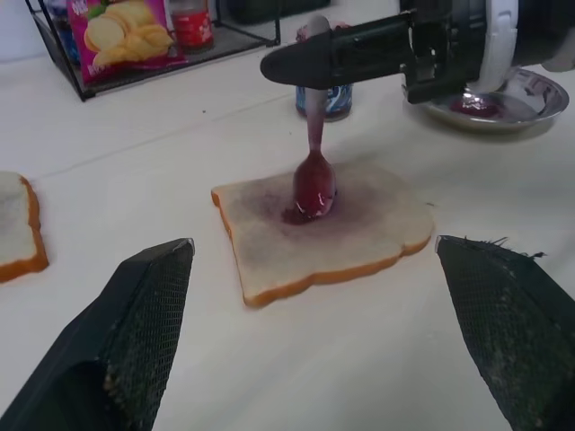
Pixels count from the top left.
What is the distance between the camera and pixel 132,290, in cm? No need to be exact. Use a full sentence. The depth of pixel 132,290 is 7 cm.
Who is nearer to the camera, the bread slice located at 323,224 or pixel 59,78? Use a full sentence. Comparing how far the bread slice located at 323,224 and pixel 59,78 are from the camera, the nearer is the bread slice located at 323,224.
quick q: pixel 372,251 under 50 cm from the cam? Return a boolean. true
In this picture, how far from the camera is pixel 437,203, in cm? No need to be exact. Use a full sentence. Relative to the camera, pixel 437,203 sits at a depth of 26 cm.
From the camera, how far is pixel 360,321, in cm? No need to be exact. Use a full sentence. The range from the camera to pixel 360,321 is 19 cm.
